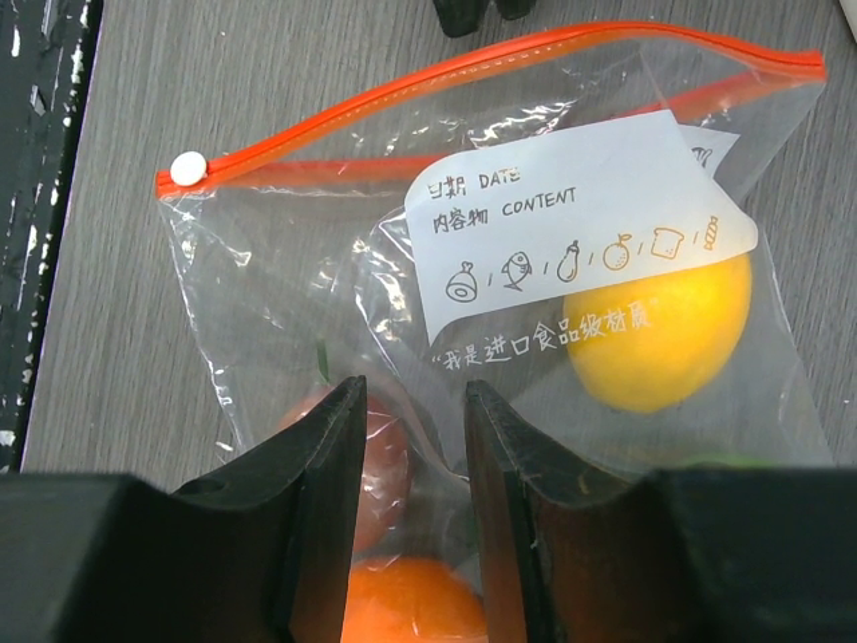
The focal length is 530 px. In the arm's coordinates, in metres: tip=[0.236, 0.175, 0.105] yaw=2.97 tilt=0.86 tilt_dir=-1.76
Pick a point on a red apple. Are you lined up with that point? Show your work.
Red apple: at (384, 488)
Spot straight below the gripper: (410, 362)
Gap right in the picture ≈ -0.010 m
Gap up in the picture ≈ -0.047 m
Picture right, in the arm's axes = (cos(yaw), sin(yaw)) = (cos(2.97), sin(2.97)) = (-0.985, 0.171)
Picture up, in the arm's axes = (-sin(yaw), cos(yaw)) = (-0.171, -0.985)
Move = gap right × picture right + gap up × picture up = -0.010 × (-0.985, 0.171) + (-0.047) × (-0.171, -0.985) = (0.018, 0.045) m
Target = tip + move = (0.236, 0.175) + (0.018, 0.045) = (0.254, 0.220) m
Distance to move = √(0.018² + 0.045²) = 0.048 m
Lined up (within 0.02 m)? 0.048 ≥ 0.02, so no
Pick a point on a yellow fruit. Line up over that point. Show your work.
Yellow fruit: at (652, 338)
Spot straight below the gripper: (410, 362)
Gap right in the picture ≈ 0.084 m
Gap up in the picture ≈ 0.015 m
Picture right, in the arm's axes = (cos(yaw), sin(yaw)) = (cos(2.97), sin(2.97)) = (-0.985, 0.171)
Picture up, in the arm's axes = (-sin(yaw), cos(yaw)) = (-0.171, -0.985)
Move = gap right × picture right + gap up × picture up = 0.084 × (-0.985, 0.171) + 0.015 × (-0.171, -0.985) = (-0.085, 0.000) m
Target = tip + move = (0.236, 0.175) + (-0.085, 0.000) = (0.151, 0.175) m
Distance to move = √((-0.085)² + 0.000²) = 0.085 m
Lined up already (within 0.02 m)? 0.085 ≥ 0.02, so no
